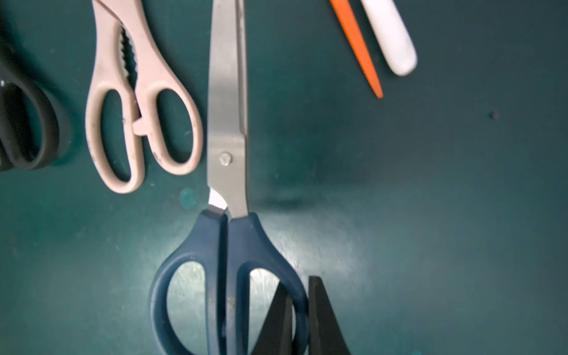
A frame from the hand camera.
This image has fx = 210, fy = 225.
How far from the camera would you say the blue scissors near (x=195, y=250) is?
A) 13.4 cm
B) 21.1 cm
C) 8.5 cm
C)
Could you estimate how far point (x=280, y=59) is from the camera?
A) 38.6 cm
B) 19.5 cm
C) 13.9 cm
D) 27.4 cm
C)
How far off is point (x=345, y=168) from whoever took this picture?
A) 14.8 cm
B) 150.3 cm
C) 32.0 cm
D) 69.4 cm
A)
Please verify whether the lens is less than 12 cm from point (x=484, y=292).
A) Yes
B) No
B)
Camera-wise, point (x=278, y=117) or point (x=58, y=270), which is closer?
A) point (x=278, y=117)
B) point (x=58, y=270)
A)
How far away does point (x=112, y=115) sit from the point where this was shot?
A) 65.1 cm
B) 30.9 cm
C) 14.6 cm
C)
